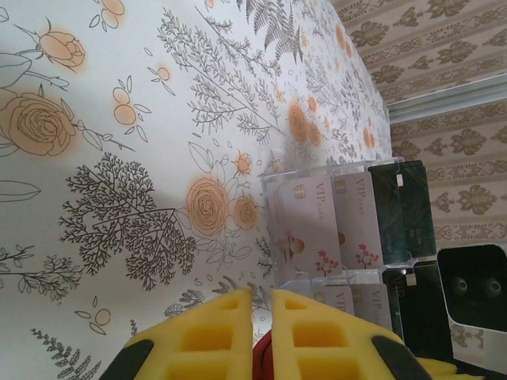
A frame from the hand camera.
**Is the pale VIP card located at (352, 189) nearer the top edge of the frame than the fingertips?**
Yes.

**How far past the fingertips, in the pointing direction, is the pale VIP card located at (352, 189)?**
17.5 centimeters.

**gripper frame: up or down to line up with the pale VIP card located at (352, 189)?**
Go down.

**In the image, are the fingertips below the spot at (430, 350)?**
No.

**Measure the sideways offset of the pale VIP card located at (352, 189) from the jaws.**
Looks like 8.2 centimeters right.

